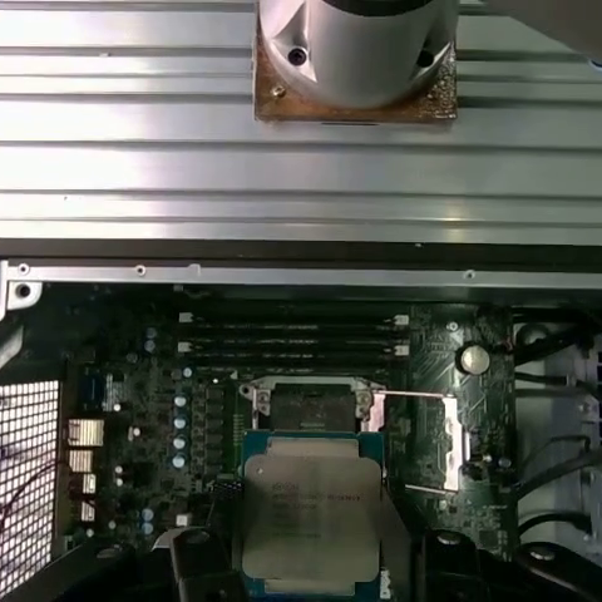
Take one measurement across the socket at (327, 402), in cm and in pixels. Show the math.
Physical size ≈ 8.5 cm
Edge pixels: (248, 401), (372, 404)
Apparent size = √((372 - 248)² + (404 - 401)²) = 124 px
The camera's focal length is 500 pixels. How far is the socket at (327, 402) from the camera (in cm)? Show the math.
Depth = focal length · physical size / apparent size = 500 · 8.5 / 124 = 34.3 cm
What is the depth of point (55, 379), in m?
0.31
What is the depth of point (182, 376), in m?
0.35
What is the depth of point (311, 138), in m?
0.39
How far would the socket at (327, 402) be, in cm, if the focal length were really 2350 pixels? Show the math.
Depth = focal length · physical size / apparent size = 2350 · 8.5 / 124 = 161.1 cm
